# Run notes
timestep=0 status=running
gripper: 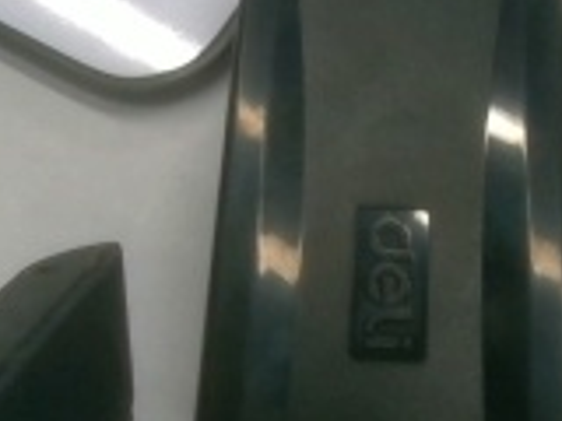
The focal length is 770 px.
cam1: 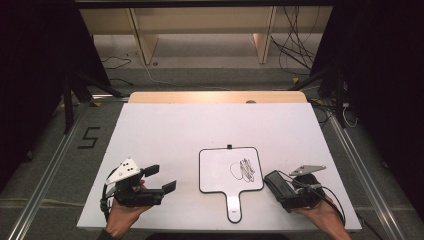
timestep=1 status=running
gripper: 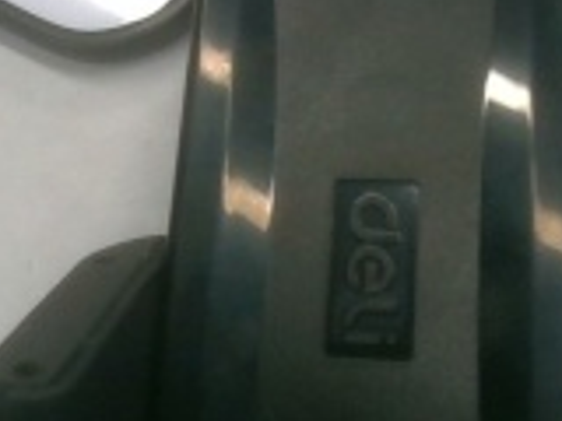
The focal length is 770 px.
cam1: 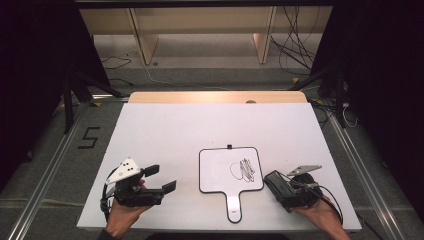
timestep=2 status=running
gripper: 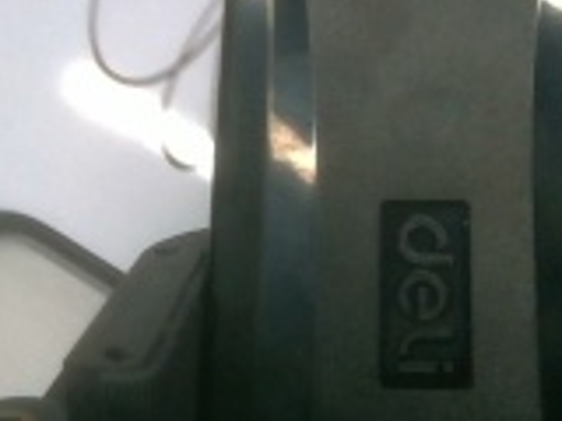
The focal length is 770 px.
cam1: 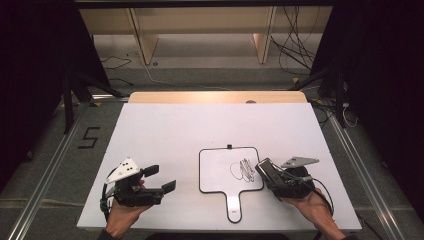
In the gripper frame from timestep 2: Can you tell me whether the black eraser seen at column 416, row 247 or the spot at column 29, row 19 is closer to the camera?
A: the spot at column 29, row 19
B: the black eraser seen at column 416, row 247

B: the black eraser seen at column 416, row 247

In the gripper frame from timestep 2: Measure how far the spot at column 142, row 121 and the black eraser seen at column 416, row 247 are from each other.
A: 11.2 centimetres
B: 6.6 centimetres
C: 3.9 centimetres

A: 11.2 centimetres

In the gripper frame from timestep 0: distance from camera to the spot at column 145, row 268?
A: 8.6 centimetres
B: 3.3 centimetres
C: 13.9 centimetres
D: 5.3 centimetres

C: 13.9 centimetres

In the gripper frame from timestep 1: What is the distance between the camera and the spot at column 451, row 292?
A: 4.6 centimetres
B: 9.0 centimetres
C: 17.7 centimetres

B: 9.0 centimetres

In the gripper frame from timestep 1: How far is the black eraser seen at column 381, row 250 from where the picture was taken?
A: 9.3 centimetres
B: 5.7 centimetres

A: 9.3 centimetres

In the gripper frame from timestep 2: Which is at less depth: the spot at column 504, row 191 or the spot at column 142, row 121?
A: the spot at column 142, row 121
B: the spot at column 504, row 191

B: the spot at column 504, row 191

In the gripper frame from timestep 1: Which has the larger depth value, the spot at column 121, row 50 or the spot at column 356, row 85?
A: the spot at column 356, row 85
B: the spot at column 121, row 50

B: the spot at column 121, row 50

